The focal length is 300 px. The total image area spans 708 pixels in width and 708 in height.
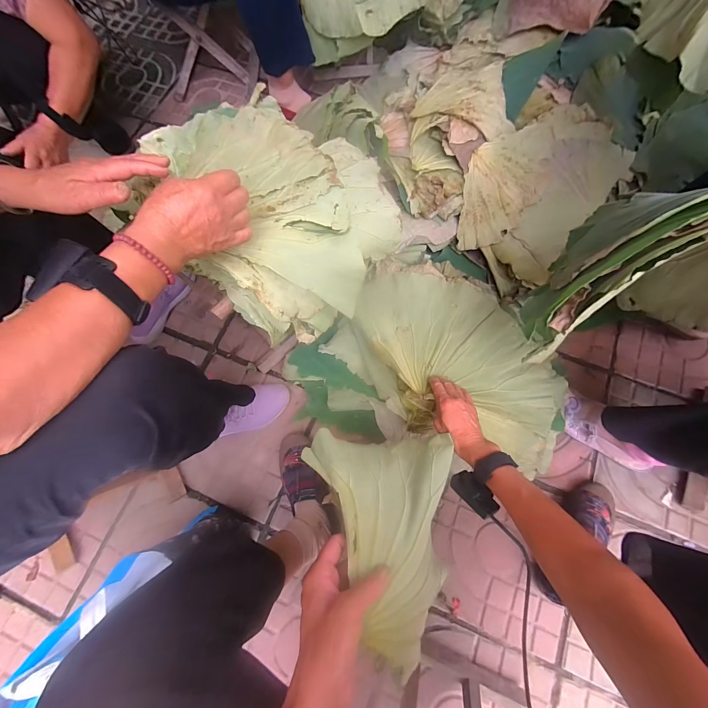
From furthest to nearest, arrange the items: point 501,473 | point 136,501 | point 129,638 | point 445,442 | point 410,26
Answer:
point 410,26 → point 136,501 → point 445,442 → point 501,473 → point 129,638

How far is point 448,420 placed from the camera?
19.65 inches

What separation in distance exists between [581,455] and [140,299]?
0.85m

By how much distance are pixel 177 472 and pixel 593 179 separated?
49.50 inches

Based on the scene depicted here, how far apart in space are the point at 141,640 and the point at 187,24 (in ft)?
4.42

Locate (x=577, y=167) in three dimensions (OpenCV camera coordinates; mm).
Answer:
(586, -491, 793)

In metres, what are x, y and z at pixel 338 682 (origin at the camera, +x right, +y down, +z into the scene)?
(-0.012, 0.252, 0.232)

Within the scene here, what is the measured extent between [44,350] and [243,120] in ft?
1.56

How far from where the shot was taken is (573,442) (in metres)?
0.68

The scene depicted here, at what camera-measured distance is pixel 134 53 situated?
1035 millimetres

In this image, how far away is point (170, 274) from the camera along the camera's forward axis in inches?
12.87

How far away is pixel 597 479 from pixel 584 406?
0.538 feet

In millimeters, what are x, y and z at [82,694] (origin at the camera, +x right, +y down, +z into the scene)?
(-213, 267, 237)

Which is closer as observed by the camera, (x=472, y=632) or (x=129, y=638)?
(x=129, y=638)

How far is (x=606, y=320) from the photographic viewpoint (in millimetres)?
709

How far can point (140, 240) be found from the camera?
0.30m

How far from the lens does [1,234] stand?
0.37 meters

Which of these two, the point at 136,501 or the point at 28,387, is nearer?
the point at 28,387

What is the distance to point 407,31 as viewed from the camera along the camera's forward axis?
0.92 meters

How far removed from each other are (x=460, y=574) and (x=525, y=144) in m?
1.01

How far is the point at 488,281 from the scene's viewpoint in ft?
2.52

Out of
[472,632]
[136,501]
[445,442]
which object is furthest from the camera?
[136,501]

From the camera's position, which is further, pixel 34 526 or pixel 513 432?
pixel 513 432
